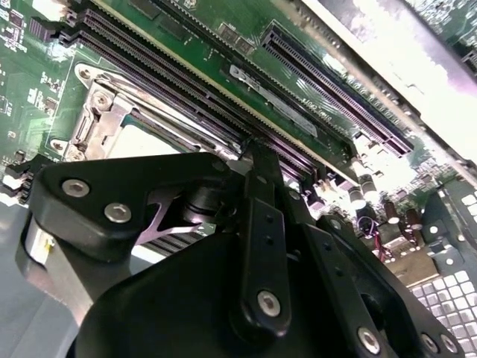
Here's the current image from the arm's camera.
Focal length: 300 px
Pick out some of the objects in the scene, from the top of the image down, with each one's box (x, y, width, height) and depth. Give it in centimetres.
- green motherboard: [0, 0, 477, 209], 12.8 cm
- silver metal panel: [303, 0, 174, 161], 5.6 cm
- black memory slot: [60, 24, 256, 156], 16.8 cm
- black memory slot: [262, 25, 152, 132], 11.5 cm

